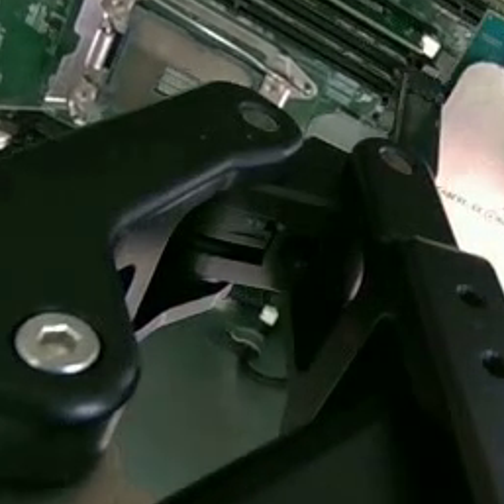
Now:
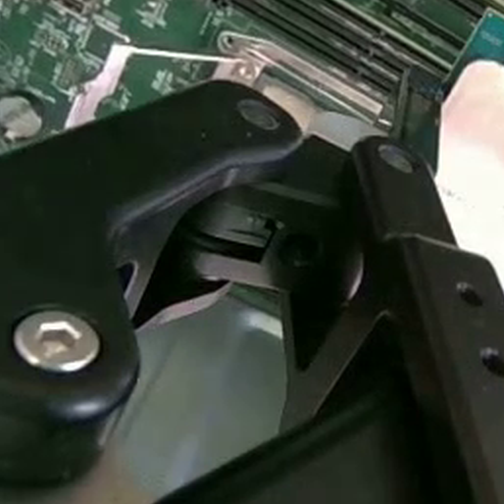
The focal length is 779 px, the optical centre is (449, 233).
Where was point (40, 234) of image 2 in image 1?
on the gripper
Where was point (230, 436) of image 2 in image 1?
hidden
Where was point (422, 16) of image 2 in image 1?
out of view
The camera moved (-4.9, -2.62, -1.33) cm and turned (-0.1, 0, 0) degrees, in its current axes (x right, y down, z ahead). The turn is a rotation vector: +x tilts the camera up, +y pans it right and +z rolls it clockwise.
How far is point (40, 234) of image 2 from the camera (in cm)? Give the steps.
In image 1: it moves with the camera, so can't triangulate
Estimated depth ≈ 7.5 cm
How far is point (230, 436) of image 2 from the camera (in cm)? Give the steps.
In image 1: hidden, so can't triangulate
Estimated depth ≈ 32.9 cm
